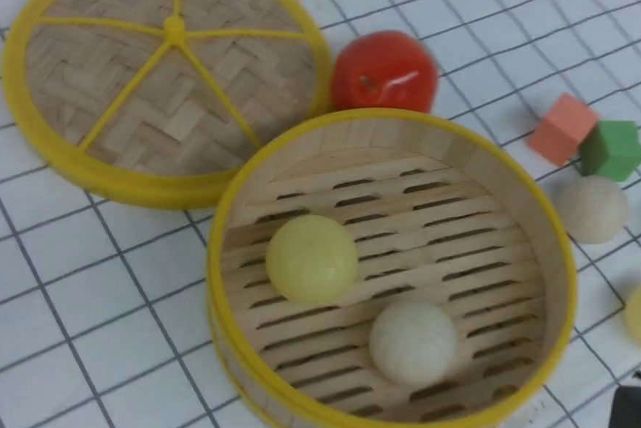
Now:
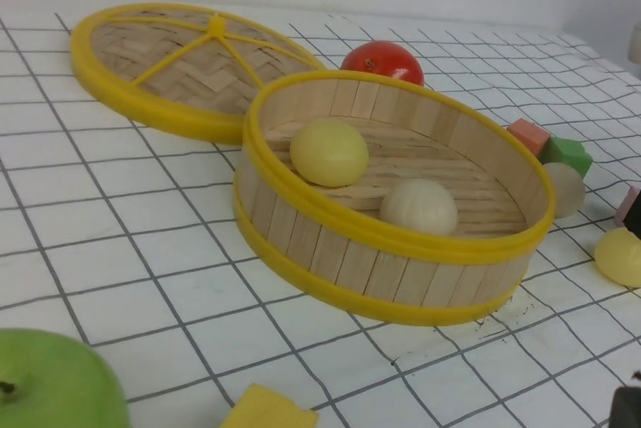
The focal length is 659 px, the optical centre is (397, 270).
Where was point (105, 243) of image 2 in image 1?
[74, 415]
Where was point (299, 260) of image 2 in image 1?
[278, 419]
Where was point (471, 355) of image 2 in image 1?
out of view
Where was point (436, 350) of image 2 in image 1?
out of view
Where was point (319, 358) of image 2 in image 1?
out of view
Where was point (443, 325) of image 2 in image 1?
out of view
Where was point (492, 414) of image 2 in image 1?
out of view
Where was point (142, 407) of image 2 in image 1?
out of view
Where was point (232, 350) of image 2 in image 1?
out of view
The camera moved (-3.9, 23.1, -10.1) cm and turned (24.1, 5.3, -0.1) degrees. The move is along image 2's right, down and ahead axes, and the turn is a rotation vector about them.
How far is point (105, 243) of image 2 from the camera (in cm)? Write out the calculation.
Match in image 1: (74, 415)
Lens distortion: small
Without the rotation = (74, 415) rotated by (-24.1, -5.3, 0.1) degrees = (-91, 779)
Parallax in y = 779 - 243 = 536 px
Pixels from centre = 779 - 270 = 509 px
Depth = (focal length × move down - pixels from centre × move ahead) / parallax = (659 × 23.1 - 509 × (-10.1)) / 536 = (15222.9 - (-5140.9)) / 536 = 20363.8 / 536 = 38.0 cm
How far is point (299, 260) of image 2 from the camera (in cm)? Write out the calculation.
Match in image 1: (278, 419)
Lens distortion: small
Without the rotation = (278, 419) rotated by (-24.1, -5.3, 0.1) degrees = (178, 773)
Parallax in y = 773 - 260 = 513 px
Pixels from centre = 773 - 270 = 503 px
Depth = (focal length × move down - pixels from centre × move ahead) / parallax = (659 × 23.1 - 503 × (-10.1)) / 513 = (15222.9 - (-5080.3)) / 513 = 20303.2 / 513 = 39.6 cm
